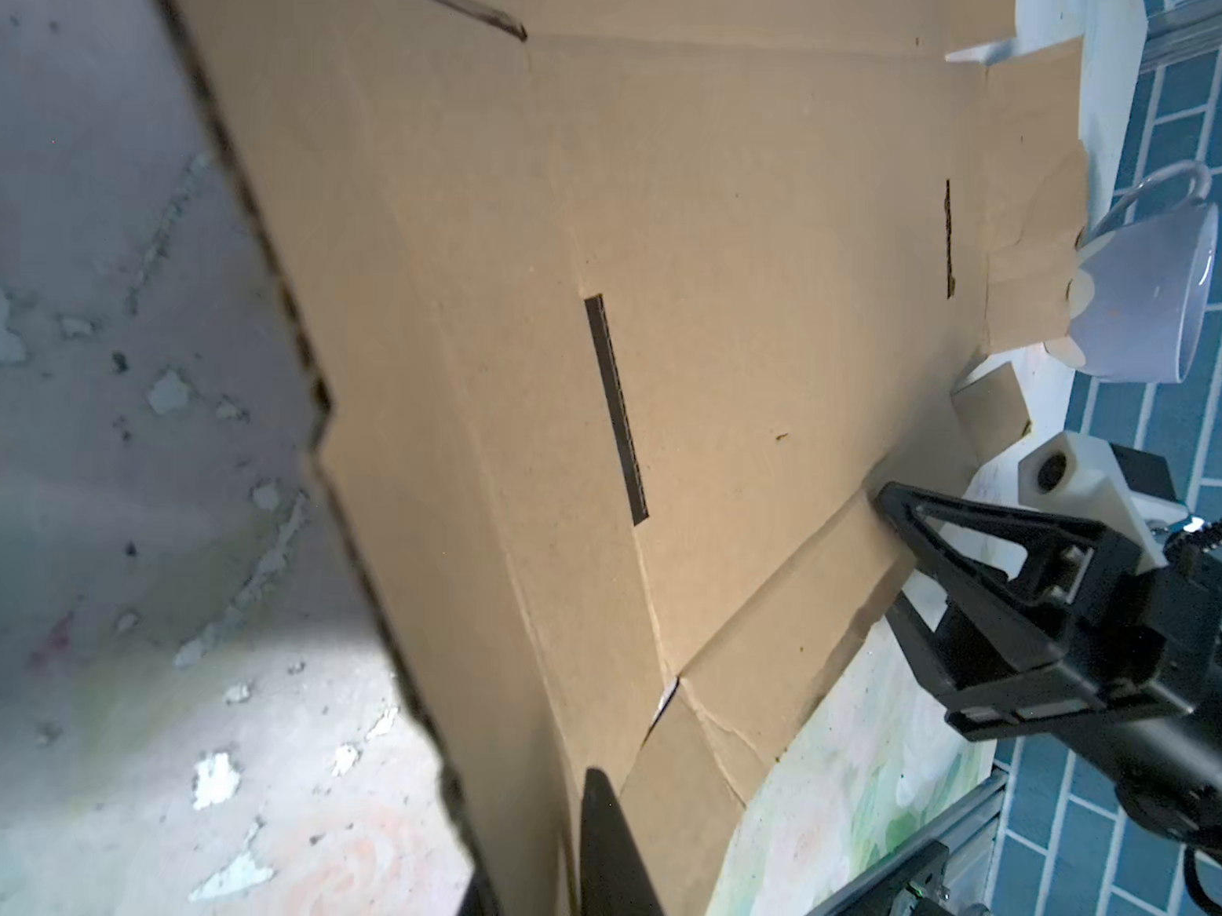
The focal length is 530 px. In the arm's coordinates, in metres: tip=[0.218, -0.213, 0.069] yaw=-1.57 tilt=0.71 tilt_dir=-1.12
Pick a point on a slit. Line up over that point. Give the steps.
Slit: at (592, 302)
Where the gripper would land: (407, 658)
Error right in the picture ≈ 0.055 m
Error up in the picture ≈ 0.089 m
Picture right, in the arm's axes = (cos(yaw), sin(yaw)) = (cos(-1.57), sin(-1.57)) = (0.001, -1.000)
Picture up, in the arm's axes = (-sin(yaw), cos(yaw)) = (1.000, 0.001)
Move = error right × picture right + error up × picture up = 0.055 × (0.001, -1.000) + 0.089 × (1.000, 0.001) = (0.089, -0.055) m
Target = tip + move = (0.218, -0.213) + (0.089, -0.055) = (0.307, -0.268) m
Length of the move = √(0.089² + (-0.055)²) = 0.105 m
Lined up before moving (within 0.02 m)? 0.105 ≥ 0.02, so no
